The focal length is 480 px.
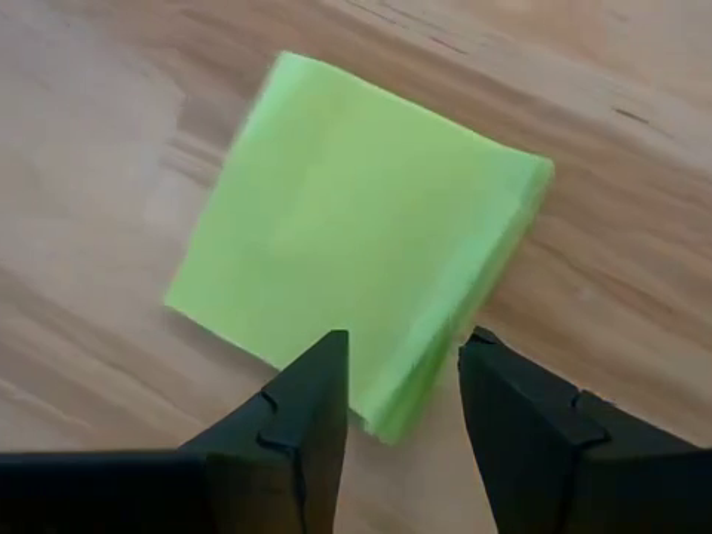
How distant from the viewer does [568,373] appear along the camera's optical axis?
0.120m

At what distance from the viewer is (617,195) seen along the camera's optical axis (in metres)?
0.118

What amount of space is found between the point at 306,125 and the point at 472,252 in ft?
0.177

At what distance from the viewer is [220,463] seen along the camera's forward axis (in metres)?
0.035

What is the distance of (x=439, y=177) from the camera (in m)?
0.121

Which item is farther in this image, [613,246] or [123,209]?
[123,209]

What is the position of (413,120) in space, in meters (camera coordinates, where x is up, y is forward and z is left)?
(0.037, 0.122, -0.014)

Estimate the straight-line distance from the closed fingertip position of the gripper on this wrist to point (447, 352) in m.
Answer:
0.020

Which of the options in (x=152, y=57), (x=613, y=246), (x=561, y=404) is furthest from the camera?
(x=152, y=57)

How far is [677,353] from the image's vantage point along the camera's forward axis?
11.6 cm

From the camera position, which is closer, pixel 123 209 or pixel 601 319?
pixel 601 319

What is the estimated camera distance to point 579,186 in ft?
0.391

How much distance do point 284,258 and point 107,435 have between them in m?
0.079

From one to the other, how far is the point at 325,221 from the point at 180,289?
45 millimetres

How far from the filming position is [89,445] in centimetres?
14.7

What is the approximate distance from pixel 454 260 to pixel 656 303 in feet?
0.164

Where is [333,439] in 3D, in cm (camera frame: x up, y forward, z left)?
(-2.9, 8.1, 0.4)

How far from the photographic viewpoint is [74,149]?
0.146m

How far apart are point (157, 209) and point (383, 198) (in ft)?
0.219

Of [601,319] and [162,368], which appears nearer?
[601,319]

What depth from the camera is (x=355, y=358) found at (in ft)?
0.412

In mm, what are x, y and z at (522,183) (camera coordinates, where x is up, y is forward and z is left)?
(20, 117, -41)

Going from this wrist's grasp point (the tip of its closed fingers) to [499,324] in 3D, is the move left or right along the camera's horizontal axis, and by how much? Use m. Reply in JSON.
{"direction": "right", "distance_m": 0.024}

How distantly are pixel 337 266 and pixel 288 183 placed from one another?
2.5 centimetres

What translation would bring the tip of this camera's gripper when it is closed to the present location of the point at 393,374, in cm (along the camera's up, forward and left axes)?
(-0.8, 1.4, 0.3)

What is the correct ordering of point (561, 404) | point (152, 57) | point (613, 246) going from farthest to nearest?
point (152, 57)
point (613, 246)
point (561, 404)

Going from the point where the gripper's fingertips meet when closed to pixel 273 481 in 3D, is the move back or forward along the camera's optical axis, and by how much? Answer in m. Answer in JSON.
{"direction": "back", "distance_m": 0.062}
